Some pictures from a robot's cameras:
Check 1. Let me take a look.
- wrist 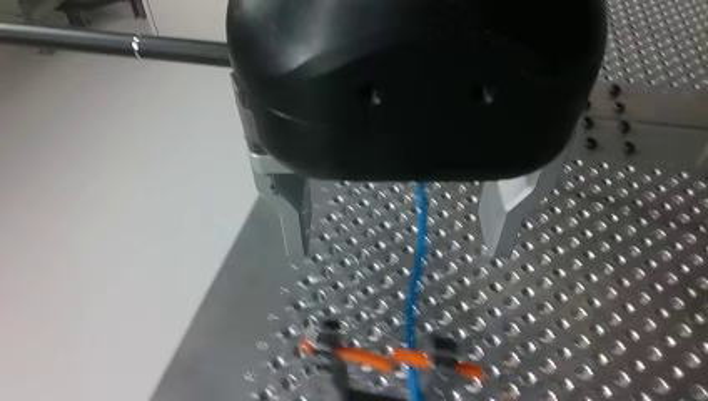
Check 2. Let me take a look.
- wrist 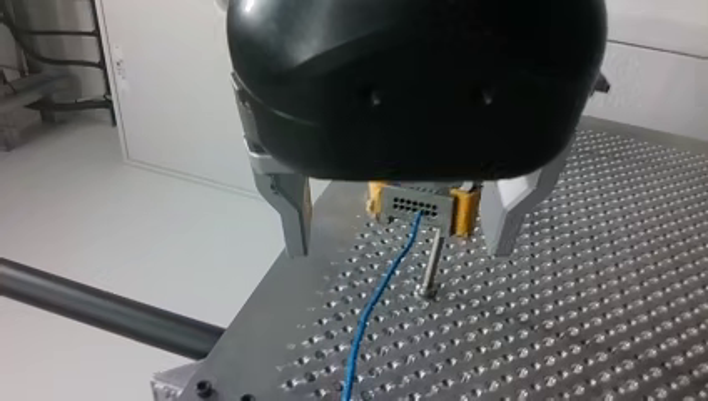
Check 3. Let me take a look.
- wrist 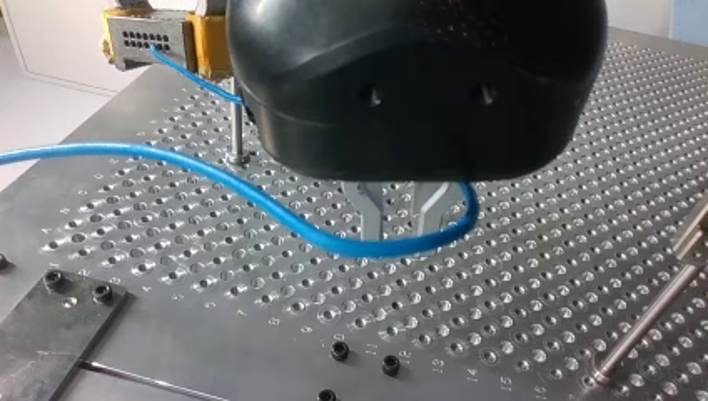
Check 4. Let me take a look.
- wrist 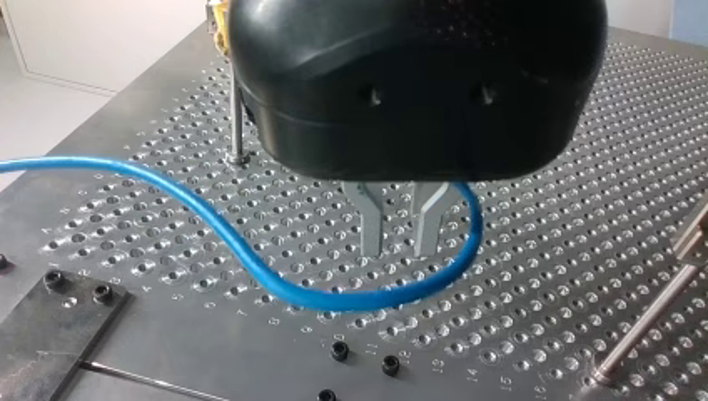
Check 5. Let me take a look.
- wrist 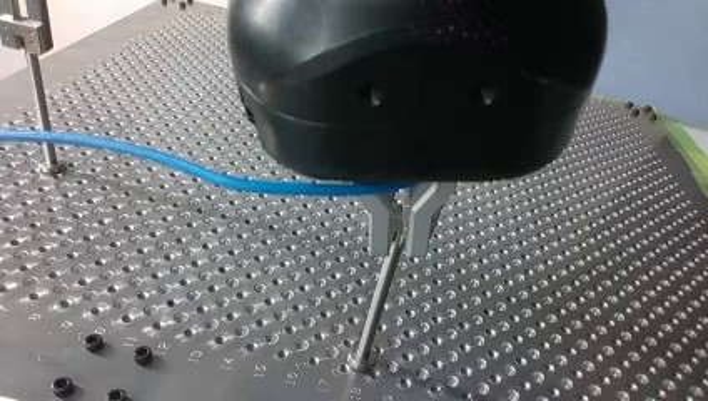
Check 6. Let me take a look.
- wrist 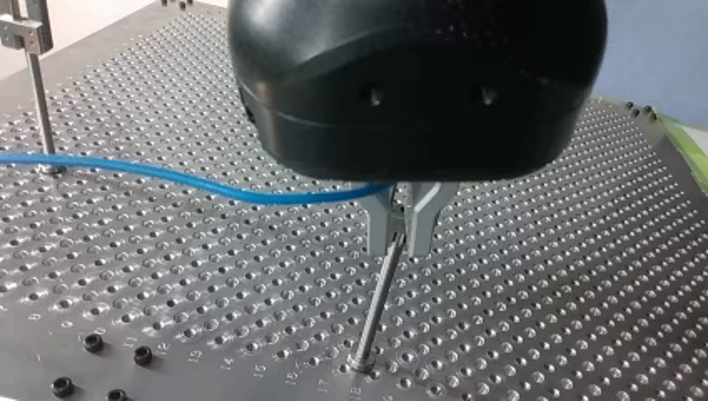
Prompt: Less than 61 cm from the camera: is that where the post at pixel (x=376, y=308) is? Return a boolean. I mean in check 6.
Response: True

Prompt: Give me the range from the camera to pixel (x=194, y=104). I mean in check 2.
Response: ~158.4 cm

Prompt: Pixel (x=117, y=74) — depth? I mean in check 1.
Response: ~182.7 cm

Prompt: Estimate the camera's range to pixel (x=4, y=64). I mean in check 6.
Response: ~58.5 cm

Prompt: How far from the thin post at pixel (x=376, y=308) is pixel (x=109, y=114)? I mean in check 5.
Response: ~37.1 cm

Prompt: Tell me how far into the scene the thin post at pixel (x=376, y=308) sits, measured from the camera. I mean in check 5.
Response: ~29.8 cm

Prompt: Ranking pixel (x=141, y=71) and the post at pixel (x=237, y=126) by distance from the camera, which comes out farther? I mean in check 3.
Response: Pixel (x=141, y=71)

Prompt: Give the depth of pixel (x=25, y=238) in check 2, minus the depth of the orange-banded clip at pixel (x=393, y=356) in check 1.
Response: 116.0 cm

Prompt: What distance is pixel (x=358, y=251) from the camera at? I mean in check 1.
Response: ~33.7 cm

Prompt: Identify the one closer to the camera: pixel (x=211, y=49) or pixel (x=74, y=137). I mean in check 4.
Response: Pixel (x=74, y=137)

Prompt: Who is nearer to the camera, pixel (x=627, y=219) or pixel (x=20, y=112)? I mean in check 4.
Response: Pixel (x=627, y=219)

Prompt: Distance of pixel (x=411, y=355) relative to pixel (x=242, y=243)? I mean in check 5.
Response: ~15.6 cm

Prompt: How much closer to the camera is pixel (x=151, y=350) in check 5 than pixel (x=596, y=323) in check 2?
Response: 12.8 cm

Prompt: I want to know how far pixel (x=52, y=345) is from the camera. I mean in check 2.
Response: ~118.5 cm

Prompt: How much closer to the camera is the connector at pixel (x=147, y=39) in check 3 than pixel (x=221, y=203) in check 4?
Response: 12.0 cm

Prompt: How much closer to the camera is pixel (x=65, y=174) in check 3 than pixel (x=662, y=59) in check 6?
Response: 42.9 cm

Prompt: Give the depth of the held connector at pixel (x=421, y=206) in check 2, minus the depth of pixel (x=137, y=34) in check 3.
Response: 4.3 cm

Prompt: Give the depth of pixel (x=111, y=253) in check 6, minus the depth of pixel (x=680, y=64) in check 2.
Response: -77.9 cm

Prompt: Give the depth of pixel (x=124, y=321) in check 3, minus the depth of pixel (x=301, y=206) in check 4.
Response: -9.2 cm

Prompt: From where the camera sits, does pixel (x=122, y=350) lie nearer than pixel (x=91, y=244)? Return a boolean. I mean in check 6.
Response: True

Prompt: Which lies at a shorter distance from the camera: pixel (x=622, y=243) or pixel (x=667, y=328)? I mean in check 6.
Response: Pixel (x=667, y=328)

